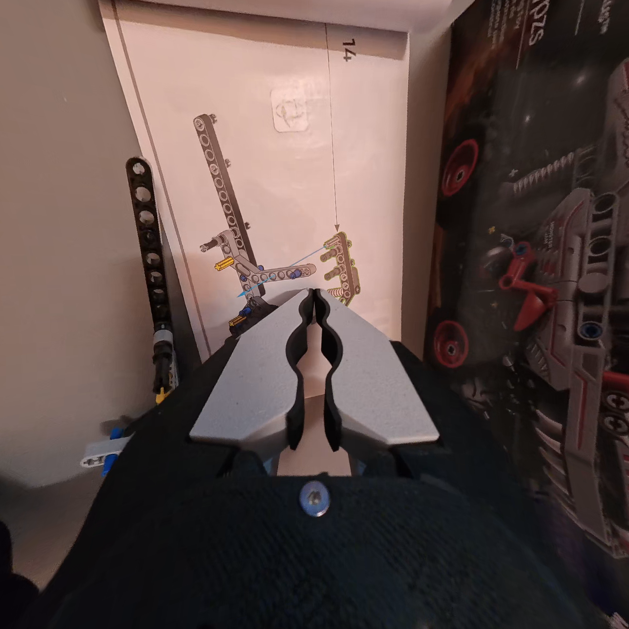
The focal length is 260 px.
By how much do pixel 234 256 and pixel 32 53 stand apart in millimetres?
102

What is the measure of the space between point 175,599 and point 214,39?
0.17 meters

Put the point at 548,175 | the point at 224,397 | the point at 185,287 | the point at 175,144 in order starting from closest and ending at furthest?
the point at 224,397, the point at 548,175, the point at 175,144, the point at 185,287

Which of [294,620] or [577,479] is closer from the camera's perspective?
[294,620]

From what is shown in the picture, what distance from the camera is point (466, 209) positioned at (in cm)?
13.5

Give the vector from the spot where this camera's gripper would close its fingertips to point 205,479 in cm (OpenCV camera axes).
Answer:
(-2.3, 4.9, -9.7)

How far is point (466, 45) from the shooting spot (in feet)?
0.40

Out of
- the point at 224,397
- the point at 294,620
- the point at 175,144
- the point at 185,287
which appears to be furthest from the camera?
the point at 185,287

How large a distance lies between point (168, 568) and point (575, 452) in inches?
5.35

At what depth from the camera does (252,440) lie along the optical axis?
6.4 cm

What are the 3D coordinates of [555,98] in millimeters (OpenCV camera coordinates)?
(83, -74, 91)

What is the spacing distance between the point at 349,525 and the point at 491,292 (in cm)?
12.3

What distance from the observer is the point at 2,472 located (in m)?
0.15

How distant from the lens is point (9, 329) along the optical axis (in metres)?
0.13

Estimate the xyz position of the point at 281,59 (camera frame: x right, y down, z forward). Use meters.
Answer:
(-0.014, -0.112, 0.115)

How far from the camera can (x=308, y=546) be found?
4.4cm

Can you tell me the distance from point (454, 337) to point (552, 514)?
8.6cm

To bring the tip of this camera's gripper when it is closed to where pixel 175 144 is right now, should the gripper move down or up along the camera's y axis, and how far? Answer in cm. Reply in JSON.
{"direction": "up", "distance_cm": 6.1}

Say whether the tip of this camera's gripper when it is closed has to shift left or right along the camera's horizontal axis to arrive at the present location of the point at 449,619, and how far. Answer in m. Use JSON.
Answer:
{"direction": "right", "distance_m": 0.019}

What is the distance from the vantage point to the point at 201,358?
15.3 centimetres

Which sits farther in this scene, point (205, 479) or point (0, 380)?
point (0, 380)

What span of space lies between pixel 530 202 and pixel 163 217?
0.16 m

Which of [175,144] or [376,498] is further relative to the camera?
[175,144]

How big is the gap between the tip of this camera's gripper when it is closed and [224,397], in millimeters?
91

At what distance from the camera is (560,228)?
0.312 ft

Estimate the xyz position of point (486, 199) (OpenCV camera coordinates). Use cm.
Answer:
(8.0, -5.4, 12.3)

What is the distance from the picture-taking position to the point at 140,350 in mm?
144
